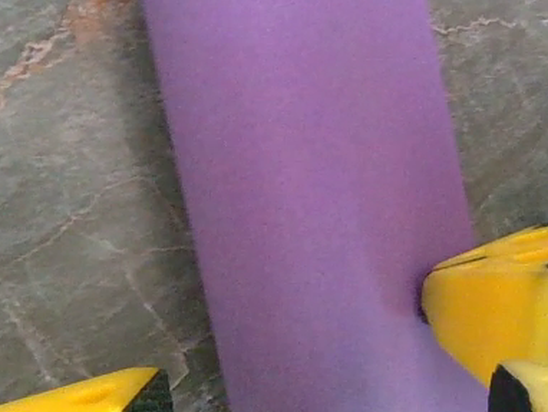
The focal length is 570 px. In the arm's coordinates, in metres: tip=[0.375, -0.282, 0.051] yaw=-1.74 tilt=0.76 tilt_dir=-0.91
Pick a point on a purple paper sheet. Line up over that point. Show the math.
Purple paper sheet: pixel (287, 15)
Where the gripper would land: (248, 357)
Error right in the image ≈ 0.008 m
Error up in the image ≈ 0.074 m
Image right, in the arm's axes = (cos(yaw), sin(yaw)) = (cos(-1.74), sin(-1.74)) = (-0.168, -0.986)
Image up, in the arm's axes = (-sin(yaw), cos(yaw)) = (0.986, -0.168)
Move = error right * image right + error up * image up = 0.008 * (-0.168, -0.986) + 0.074 * (0.986, -0.168) = (0.072, -0.020) m
Target = tip + move = (0.375, -0.282) + (0.072, -0.020) = (0.447, -0.302) m
Distance to move = sqrt(0.072^2 + (-0.020)^2) = 0.075 m
Lined up already (within 0.02 m)? 0.075 >= 0.02, so no
